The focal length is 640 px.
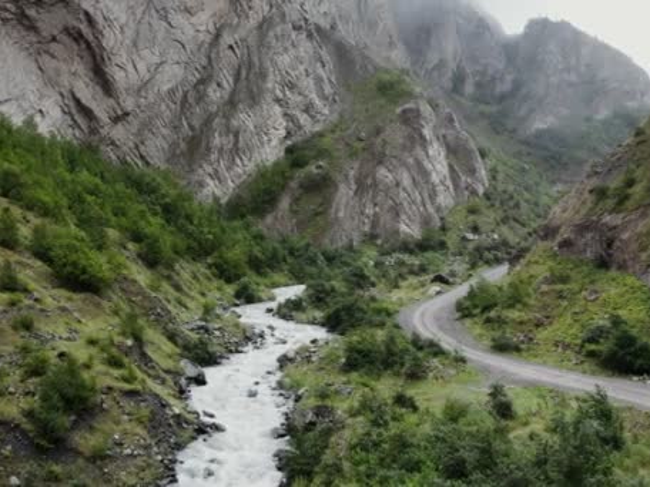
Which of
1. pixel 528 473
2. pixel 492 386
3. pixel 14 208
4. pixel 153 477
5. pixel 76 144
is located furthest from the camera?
pixel 76 144

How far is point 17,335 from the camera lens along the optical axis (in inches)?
1115

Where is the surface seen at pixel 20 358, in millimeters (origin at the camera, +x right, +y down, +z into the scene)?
(-12710, 4794, 26787)

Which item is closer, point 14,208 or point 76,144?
point 14,208

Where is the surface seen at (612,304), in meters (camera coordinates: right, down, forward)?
(19.22, 4.05, 42.55)

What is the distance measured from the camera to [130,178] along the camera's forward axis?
241 feet

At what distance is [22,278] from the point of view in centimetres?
3283

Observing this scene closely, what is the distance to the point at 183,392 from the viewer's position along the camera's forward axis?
111 ft

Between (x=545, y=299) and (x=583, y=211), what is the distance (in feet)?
36.3

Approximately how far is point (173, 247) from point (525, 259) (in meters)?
33.6

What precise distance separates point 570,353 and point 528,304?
9.90 metres

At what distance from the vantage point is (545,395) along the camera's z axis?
31045 mm

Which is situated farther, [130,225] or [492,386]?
[130,225]

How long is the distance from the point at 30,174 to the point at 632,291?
44.0 meters

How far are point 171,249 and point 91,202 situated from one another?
364 inches

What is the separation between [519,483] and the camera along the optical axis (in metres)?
20.4

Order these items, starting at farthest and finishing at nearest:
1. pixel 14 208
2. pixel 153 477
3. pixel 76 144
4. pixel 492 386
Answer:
1. pixel 76 144
2. pixel 14 208
3. pixel 492 386
4. pixel 153 477

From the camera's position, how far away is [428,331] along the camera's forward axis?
5227cm

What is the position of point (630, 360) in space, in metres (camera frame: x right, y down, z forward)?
(16.85, 6.48, 35.04)

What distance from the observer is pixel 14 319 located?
2889 centimetres

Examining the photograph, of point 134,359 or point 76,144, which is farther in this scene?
point 76,144

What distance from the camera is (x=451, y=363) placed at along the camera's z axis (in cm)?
3846

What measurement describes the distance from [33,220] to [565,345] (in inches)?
1402
